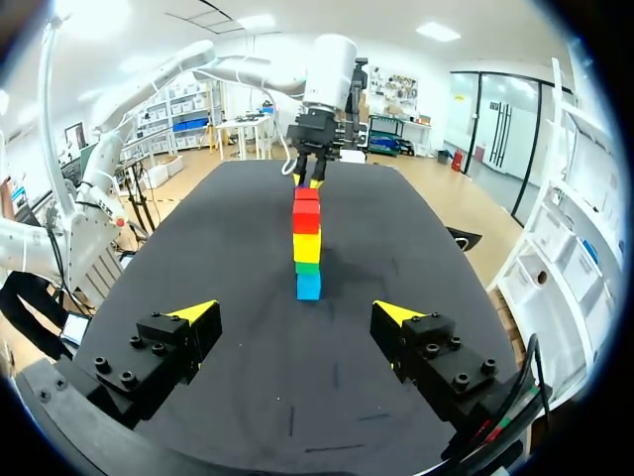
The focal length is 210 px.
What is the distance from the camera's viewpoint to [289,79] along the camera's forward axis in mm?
382

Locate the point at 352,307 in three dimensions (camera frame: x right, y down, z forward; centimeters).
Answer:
(6.5, 10.4, 26.4)

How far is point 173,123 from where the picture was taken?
3.819 m

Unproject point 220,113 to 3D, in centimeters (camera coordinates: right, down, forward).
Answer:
(-179.9, -252.8, 375.5)

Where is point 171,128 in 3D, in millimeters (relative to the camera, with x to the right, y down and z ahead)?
(-2800, -2172, 3410)

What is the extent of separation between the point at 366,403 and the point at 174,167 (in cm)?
369.6

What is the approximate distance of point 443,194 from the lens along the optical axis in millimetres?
2397

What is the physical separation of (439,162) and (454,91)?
184.9 cm

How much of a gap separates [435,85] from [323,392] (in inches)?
213.26

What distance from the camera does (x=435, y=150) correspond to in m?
4.010

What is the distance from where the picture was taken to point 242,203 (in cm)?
48.9

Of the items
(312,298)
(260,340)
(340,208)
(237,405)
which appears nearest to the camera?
(237,405)

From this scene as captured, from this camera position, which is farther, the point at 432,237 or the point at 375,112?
the point at 375,112

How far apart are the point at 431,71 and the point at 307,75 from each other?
5.049m

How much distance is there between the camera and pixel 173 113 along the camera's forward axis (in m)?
3.589

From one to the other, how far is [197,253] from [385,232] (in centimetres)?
36.4

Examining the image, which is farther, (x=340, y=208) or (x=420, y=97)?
(x=420, y=97)

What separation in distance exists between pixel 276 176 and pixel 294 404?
59.1 centimetres

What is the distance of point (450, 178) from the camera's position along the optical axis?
117.45 inches

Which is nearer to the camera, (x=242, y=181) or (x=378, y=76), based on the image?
(x=242, y=181)

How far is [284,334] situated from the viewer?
9.13 inches

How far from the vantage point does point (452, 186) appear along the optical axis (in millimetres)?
2672

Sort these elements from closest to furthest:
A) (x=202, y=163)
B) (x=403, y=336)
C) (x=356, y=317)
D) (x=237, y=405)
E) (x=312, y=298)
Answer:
(x=403, y=336) < (x=237, y=405) < (x=356, y=317) < (x=312, y=298) < (x=202, y=163)
